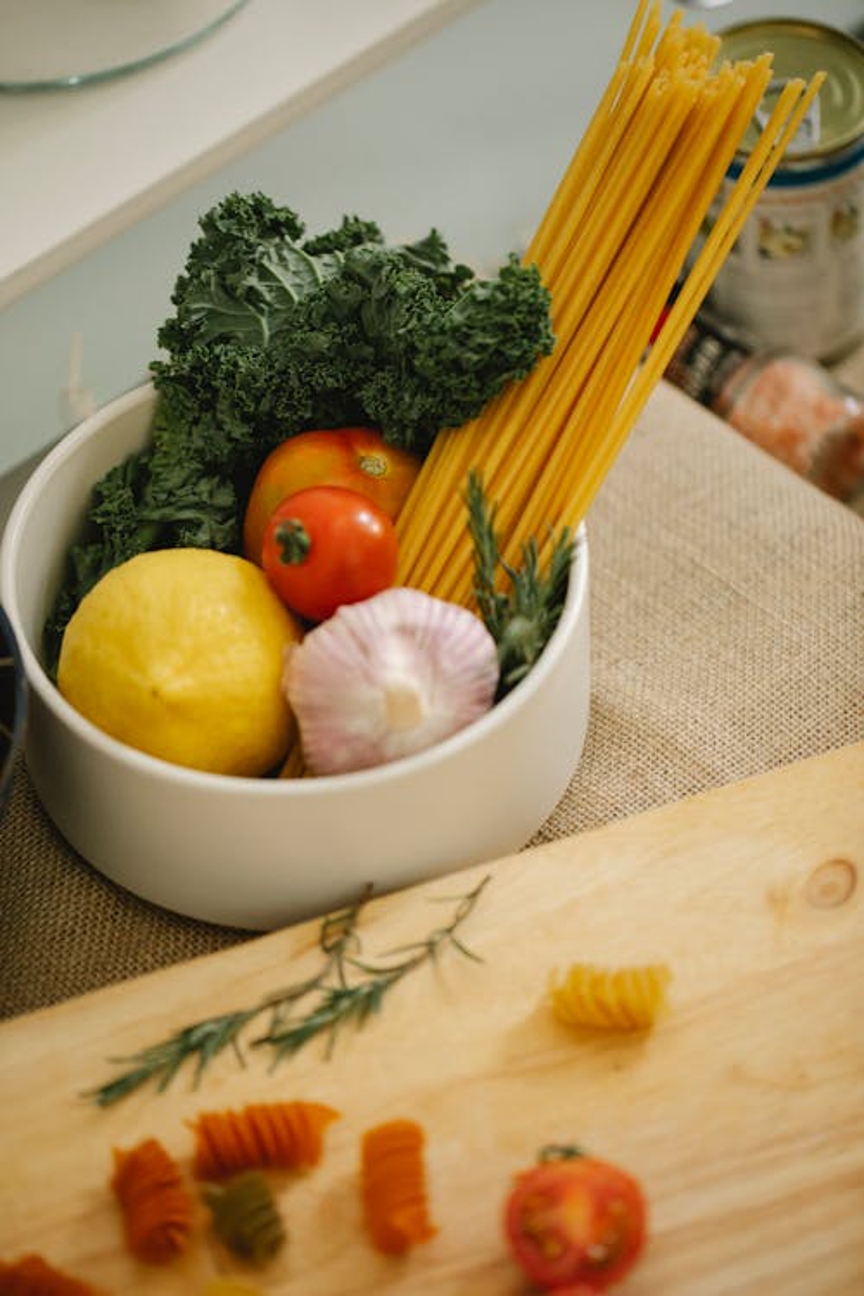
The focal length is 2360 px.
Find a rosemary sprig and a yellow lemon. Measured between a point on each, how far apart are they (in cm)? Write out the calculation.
Rosemary sprig: at (285, 1003), depth: about 63.4 cm
Yellow lemon: at (184, 660), depth: about 63.9 cm
Offset in the image plane: about 9.6 cm
Depth offset = 63.9 - 63.4 = 0.5 cm
Total distance = sqrt(offset in the image plane^2 + depth offset^2) = sqrt(9.6^2 + 0.5^2) = 9.6 cm
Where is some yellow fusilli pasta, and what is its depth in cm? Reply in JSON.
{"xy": [610, 996], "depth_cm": 61.7}
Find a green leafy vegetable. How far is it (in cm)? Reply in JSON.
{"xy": [298, 370], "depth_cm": 69.1}
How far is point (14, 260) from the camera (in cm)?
74.8
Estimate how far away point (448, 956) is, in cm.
64.0
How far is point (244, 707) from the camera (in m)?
0.645
